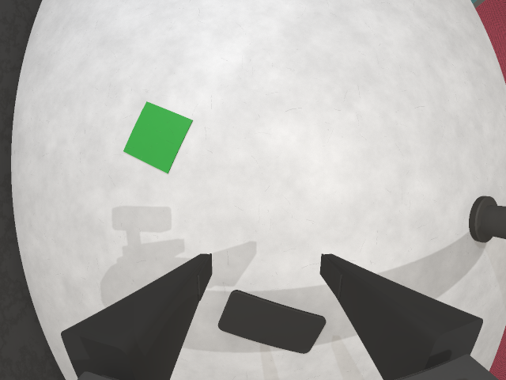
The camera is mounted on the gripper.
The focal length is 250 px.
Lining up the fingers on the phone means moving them 0.016 m to the right and 0.151 m down.
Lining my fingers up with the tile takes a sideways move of 0.150 m to the left.
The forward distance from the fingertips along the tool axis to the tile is 0.170 m.
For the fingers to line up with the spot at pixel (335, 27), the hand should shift 0.128 m to the right.
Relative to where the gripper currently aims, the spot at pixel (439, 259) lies 0.320 m to the right and 0.075 m down.
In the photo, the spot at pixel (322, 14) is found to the right of the gripper.
